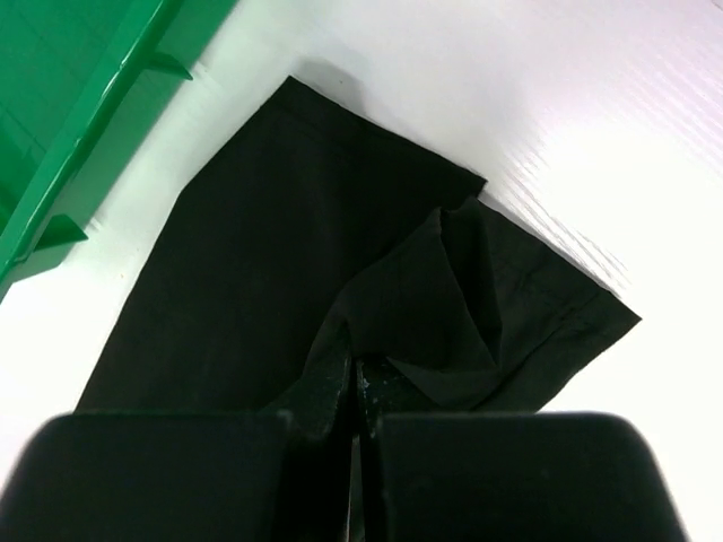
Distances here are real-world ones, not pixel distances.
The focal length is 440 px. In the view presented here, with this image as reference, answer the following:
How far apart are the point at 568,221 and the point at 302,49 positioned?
15.4 centimetres

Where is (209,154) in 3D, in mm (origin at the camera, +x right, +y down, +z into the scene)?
(-84, -66, 246)

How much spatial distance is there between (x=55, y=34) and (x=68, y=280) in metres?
0.152

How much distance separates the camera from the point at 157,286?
0.901 feet

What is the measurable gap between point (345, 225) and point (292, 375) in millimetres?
98

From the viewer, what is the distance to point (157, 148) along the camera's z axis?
255mm

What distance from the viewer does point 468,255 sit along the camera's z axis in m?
0.205

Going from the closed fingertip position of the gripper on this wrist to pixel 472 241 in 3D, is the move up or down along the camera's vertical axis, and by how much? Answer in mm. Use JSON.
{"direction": "up", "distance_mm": 35}

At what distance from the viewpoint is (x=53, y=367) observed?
1.060 feet

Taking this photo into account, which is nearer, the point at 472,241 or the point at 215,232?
the point at 472,241

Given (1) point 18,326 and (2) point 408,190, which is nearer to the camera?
(2) point 408,190

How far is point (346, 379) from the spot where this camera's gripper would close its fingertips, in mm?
53

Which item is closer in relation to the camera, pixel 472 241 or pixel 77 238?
pixel 472 241

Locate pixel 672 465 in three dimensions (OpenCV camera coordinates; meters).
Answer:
(0.159, 0.098, 0.221)

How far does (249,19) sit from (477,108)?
0.405 feet

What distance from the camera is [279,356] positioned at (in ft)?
0.864

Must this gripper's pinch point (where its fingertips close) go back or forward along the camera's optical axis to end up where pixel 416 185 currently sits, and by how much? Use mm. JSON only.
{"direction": "forward", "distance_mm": 69}

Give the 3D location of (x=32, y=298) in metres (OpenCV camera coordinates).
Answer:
(-0.233, 0.019, 0.312)

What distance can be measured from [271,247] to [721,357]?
0.228 meters

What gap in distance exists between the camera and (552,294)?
211 millimetres

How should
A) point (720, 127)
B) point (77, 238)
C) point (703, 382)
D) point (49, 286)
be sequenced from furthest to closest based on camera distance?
point (49, 286), point (77, 238), point (703, 382), point (720, 127)

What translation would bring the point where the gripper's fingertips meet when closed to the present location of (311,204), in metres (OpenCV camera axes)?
(-0.024, -0.056, 0.085)

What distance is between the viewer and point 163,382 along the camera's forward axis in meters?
0.293

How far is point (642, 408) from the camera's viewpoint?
0.218 m

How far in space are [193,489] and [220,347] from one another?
256mm

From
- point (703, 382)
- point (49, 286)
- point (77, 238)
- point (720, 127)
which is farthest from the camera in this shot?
point (49, 286)

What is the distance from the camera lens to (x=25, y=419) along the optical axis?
34.6 centimetres
